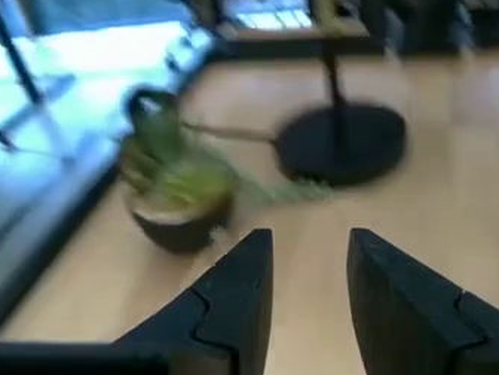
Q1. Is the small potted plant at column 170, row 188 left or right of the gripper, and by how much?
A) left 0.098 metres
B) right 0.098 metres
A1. A)

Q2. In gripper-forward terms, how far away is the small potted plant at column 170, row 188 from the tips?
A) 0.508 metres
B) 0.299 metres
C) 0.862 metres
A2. B)

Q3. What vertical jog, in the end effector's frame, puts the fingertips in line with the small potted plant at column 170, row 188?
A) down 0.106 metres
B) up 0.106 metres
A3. A)

